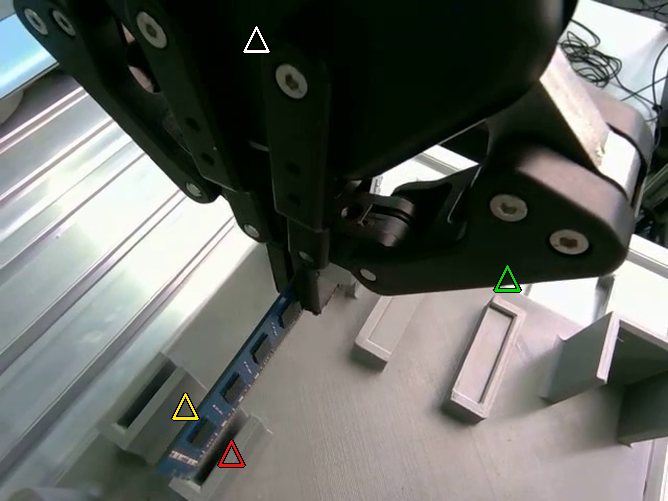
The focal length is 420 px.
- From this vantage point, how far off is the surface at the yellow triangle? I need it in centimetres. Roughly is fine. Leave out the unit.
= 17
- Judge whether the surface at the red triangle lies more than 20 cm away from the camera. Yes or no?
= No.
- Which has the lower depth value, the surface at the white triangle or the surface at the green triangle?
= surface at the white triangle
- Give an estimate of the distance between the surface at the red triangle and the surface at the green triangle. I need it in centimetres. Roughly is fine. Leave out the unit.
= 12
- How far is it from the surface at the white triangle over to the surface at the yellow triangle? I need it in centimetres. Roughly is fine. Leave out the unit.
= 15
